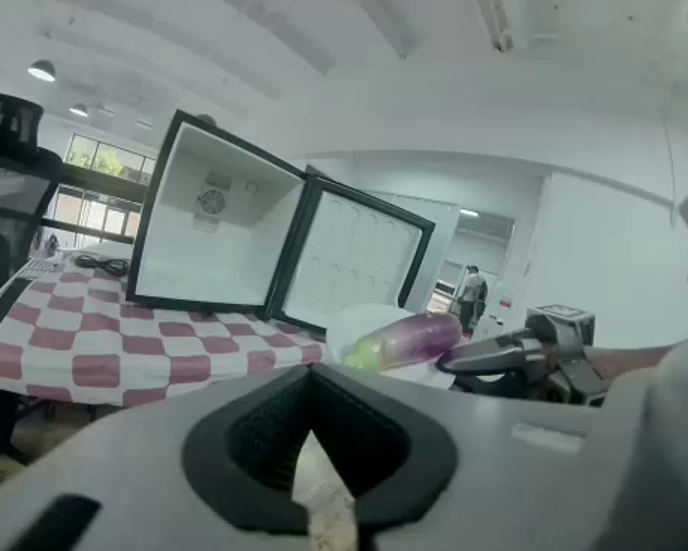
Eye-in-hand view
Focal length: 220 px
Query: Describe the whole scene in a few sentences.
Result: A small fridge-like box with its door wide open stands on a table covered with a red and white checkered cloth, in a bright white room. In front of it, a purple and green eggplant rests on a white plate, with a dark gripper close to one end. A person is visible in the background through an opening, and windows are on the left.
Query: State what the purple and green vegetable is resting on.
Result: It is resting on a white plate.
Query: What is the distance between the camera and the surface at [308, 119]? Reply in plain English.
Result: 3.15 m, roughly.
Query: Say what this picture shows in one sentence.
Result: It shows a wrist or gripper camera's view of an eggplant on a plate near an open, empty fridge-like box on a checkered tablecloth.
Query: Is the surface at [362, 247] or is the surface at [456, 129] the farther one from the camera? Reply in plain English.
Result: That's the surface at [456, 129].
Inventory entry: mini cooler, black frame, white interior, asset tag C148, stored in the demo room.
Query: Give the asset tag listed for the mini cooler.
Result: C148
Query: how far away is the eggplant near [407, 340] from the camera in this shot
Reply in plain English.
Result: Roughly 0.21 m from the viewpoint.
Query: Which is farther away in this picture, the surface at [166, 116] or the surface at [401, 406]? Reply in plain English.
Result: The surface at [166, 116], by depth.
